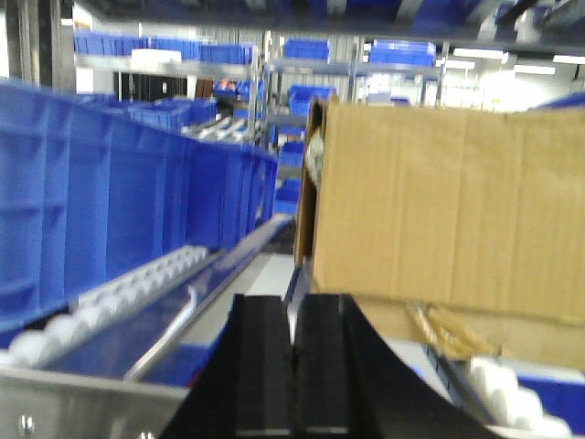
Prompt: depth of the surface at (x=283, y=27)
Options: 36.6 cm | 101.3 cm | 60.9 cm
Response: 101.3 cm

Prompt: Need to know the nearer one: the surface at (x=124, y=403) or the surface at (x=247, y=243).
Options: the surface at (x=124, y=403) | the surface at (x=247, y=243)
Response: the surface at (x=124, y=403)

Prompt: How far away from the viewer does the surface at (x=431, y=408) sit?
Options: 11.3 cm | 7.1 cm
Response: 7.1 cm

Prompt: Estimate the true distance between the surface at (x=283, y=27) and the surface at (x=98, y=129).
Options: 38.3 cm | 10.9 cm | 20.4 cm | 71.8 cm
Response: 71.8 cm

